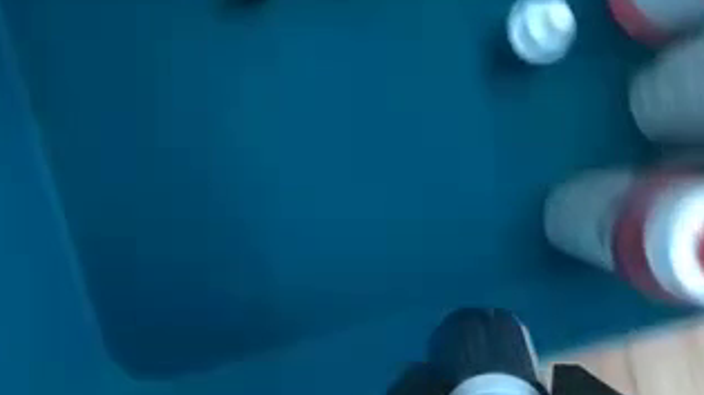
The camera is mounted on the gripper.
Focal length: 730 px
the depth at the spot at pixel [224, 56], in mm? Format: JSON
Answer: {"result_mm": 259}
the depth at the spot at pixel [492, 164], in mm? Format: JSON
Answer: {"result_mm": 261}
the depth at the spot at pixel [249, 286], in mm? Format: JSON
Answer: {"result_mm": 261}
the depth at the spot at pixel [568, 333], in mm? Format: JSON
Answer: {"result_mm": 205}
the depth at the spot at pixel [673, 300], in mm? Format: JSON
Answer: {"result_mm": 175}
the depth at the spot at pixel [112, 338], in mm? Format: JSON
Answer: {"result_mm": 259}
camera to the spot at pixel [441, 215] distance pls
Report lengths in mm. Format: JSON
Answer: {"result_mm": 261}
